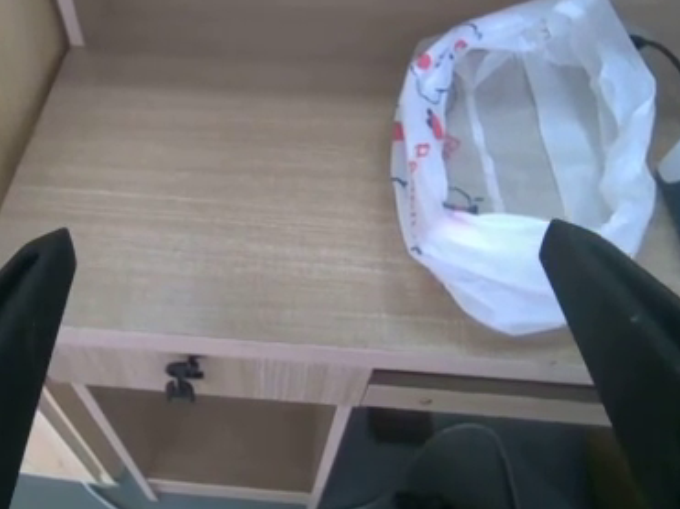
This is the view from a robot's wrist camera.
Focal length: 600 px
Which is the more faraway one, the point at (647, 162) or the point at (642, 433)? Tell me briefly.
It's the point at (647, 162).
Would you say the point at (354, 394) is behind the point at (109, 222), depth-wise, from the camera's view? Return a boolean.
true
the depth at the point at (668, 306)? Round it. Tell me briefly.
It's about 11 cm away.
Out of the point at (33, 471) and the point at (526, 447), which one is the farther away? Tell me briefly.
The point at (526, 447) lies farther out.
Please estimate how far the point at (33, 471) lies from the point at (354, 394). Round it. Tell me briefly.
Roughly 70 cm.
